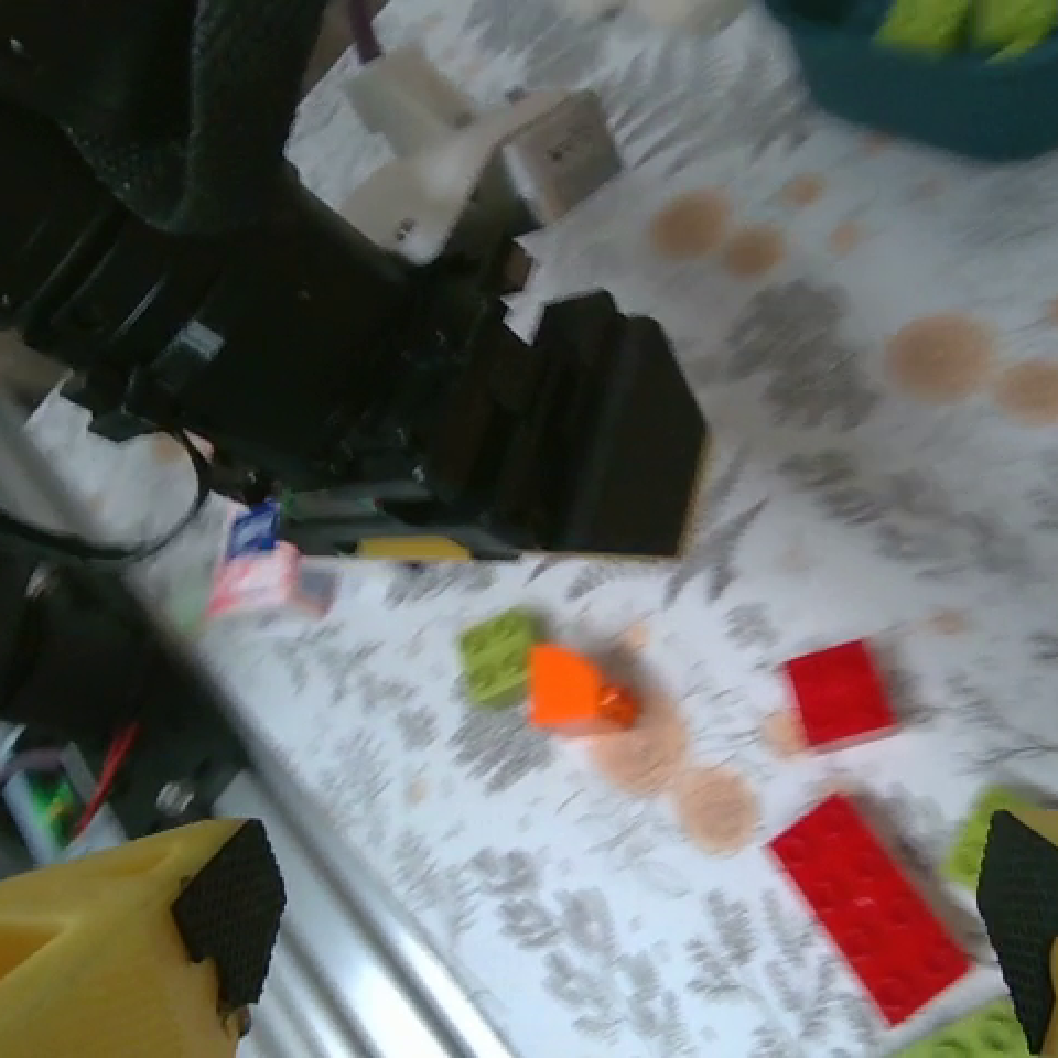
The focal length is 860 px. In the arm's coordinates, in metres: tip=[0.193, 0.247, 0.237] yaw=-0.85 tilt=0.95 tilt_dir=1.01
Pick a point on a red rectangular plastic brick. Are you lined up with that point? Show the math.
Red rectangular plastic brick: at (887, 931)
Where the gripper would land if it went straight down: (878, 914)
Offset right in the image ≈ 0.002 m
Offset up in the image ≈ -0.004 m
Image right, in the arm's axes = (cos(yaw), sin(yaw)) = (cos(-0.85), sin(-0.85)) = (0.660, -0.751)
Image up, in the arm's axes = (-sin(yaw), cos(yaw)) = (0.751, 0.660)
Move = offset right × image right + offset up × image up = 0.002 × (0.660, -0.751) + (-0.004) × (0.751, 0.660) = (-0.002, -0.004) m
Goal = tip + move = (0.193, 0.247) + (-0.002, -0.004) = (0.191, 0.243) m
Length of the move = √((-0.002)² + (-0.004)²) = 0.004 m
Lined up (within 0.02 m)? 0.004 < 0.02, so yes
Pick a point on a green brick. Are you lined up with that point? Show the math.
Green brick: at (494, 649)
Where the gripper would land if it went straight down: (878, 914)
Offset right in the image ≈ -0.139 m
Offset up in the image ≈ 0.104 m
Image right, in the arm's axes = (cos(yaw), sin(yaw)) = (cos(-0.85), sin(-0.85)) = (0.660, -0.751)
Image up, in the arm's axes = (-sin(yaw), cos(yaw)) = (0.751, 0.660)
Move = offset right × image right + offset up × image up = -0.139 × (0.660, -0.751) + 0.104 × (0.751, 0.660) = (-0.014, 0.173) m
Goal = tip + move = (0.193, 0.247) + (-0.014, 0.173) = (0.179, 0.420) m
Length of the move = √((-0.014)² + 0.173²) = 0.174 m
Lined up (within 0.02 m)? 0.174 ≥ 0.02, so no
